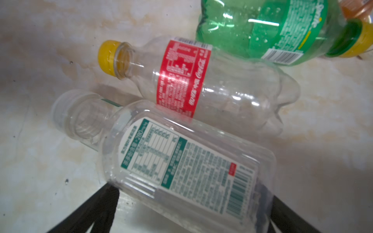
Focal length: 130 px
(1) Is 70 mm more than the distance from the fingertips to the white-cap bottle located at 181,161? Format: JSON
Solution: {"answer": true}
